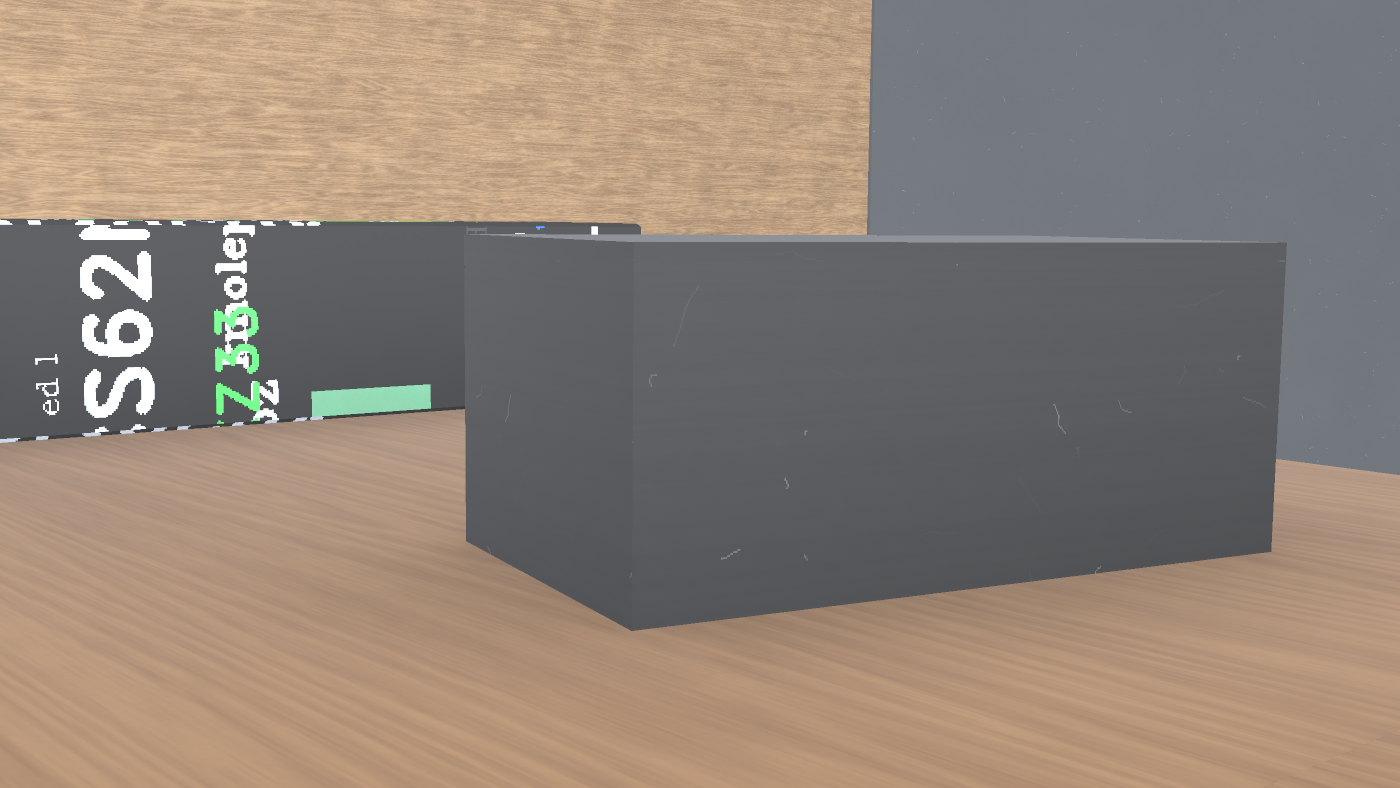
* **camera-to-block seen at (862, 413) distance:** 0.184 meters
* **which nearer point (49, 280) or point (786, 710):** Point (786, 710)
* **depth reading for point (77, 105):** 2.929 meters
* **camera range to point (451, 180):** 3.475 meters
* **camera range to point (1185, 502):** 0.209 meters
